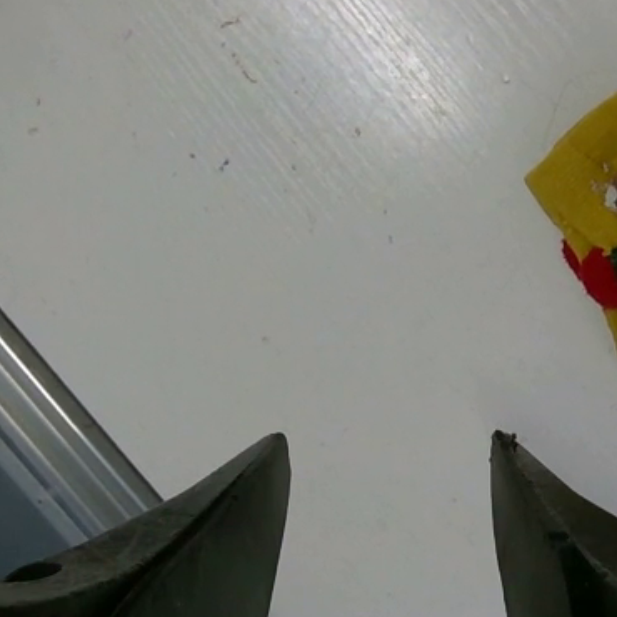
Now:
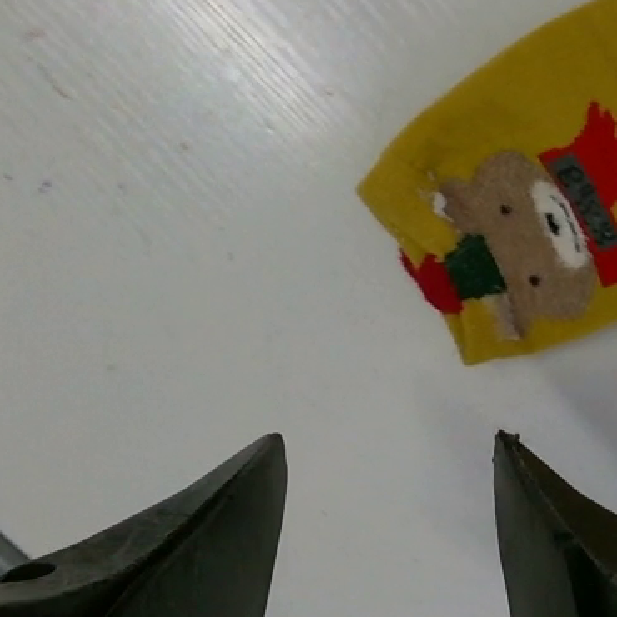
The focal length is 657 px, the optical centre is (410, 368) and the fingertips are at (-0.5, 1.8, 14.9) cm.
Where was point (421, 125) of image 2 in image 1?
[601, 115]
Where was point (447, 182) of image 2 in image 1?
out of view
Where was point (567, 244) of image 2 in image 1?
out of view
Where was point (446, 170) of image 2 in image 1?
out of view
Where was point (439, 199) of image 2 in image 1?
[611, 191]
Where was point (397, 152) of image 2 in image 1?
[574, 142]
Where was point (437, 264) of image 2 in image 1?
[603, 258]
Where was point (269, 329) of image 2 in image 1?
[420, 314]
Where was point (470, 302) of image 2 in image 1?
out of view
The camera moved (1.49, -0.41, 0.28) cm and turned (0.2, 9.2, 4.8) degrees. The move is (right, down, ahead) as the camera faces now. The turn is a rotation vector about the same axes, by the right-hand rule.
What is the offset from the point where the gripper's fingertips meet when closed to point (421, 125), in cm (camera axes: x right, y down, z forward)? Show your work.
Match in image 1: (601, 115)
Lens distortion: small
Without the rotation = (601, 115) rotated by (-0.2, -9.2, -4.8) degrees = (470, 115)
Disparity in x = 470 − 421 = 49 px
Pixels from centre = 470 − 410 = 60 px
Depth = (focal length × move right − pixels from centre × move ahead) / disparity = (657 × 1.49 − 60 × 0.28) / 49 = (978.93 − 16.8) / 49 = 962.13 / 49 = 19.6 cm
Right of the camera = (x − centre x) × depth / focal length = (421 − 410) × 19.6 / 657 = 0.3 cm
Down from the camera = (y − centre y) × depth / focal length = (125 − 368) × 19.6 / 657 = -7.2 cm
Offset = (right, down, depth) − fingertips = (0.3, -7.2, 19.6) − (-0.5, 1.8, 14.9) = (0.8, -9.0, 4.7) cm
If I closed now, would that point be between the fingertips? no
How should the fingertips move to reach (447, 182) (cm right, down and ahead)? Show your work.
Match in image 1: out of view, so can't triangulate
Estimated depth ≈ 19.9 cm
Right of the camera = (x − centre x) × depth / focal length = (447 − 410) × 19.9 / 657 = 1.1 cm
Down from the camera = (y − centre y) × depth / focal length = (182 − 368) × 19.9 / 657 = -5.6 cm
Offset = (right, down, depth) − fingertips = (1.1, -5.6, 19.9) − (-0.5, 1.8, 14.9) = (1.6, -7.4, 5.0) cm
If I closed now, would that point be between the fingertips? no
